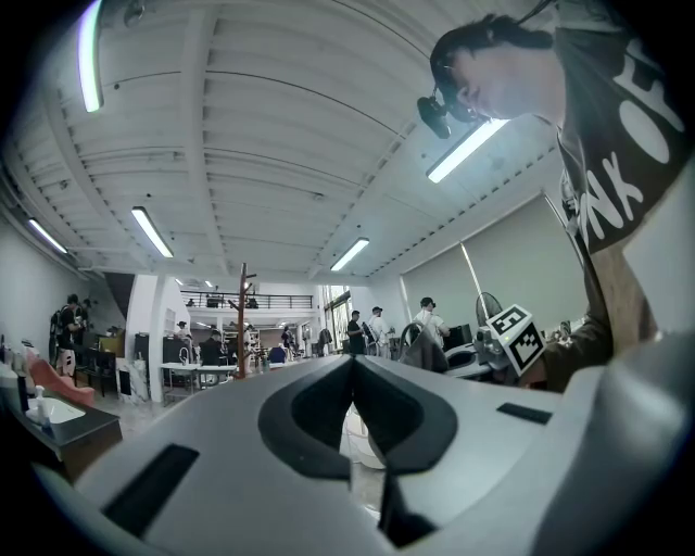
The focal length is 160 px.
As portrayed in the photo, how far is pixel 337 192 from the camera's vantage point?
76.55 inches

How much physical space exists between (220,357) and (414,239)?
198.06 inches

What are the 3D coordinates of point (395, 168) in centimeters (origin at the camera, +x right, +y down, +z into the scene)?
(54.6, -125.4, 166.8)

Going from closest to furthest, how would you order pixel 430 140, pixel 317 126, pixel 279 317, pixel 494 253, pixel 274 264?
pixel 317 126 < pixel 430 140 < pixel 494 253 < pixel 274 264 < pixel 279 317

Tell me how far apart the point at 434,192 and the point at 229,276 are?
4.321 meters

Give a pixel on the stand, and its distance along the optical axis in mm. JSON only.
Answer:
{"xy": [241, 321], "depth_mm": 848}

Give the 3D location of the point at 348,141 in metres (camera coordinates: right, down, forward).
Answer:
(-0.008, -1.317, 1.334)

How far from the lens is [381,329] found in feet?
11.205

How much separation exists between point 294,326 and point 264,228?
12.069ft

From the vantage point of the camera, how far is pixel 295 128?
1131mm

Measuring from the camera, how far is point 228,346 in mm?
4628

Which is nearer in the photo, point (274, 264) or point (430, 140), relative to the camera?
point (430, 140)

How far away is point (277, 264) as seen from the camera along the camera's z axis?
3.505m

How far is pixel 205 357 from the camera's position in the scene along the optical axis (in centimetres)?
272.9

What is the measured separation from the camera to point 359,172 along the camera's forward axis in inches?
66.88

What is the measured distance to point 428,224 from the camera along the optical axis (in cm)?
283.5

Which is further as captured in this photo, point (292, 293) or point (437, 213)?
point (292, 293)

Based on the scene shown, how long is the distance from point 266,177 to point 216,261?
245.7 centimetres
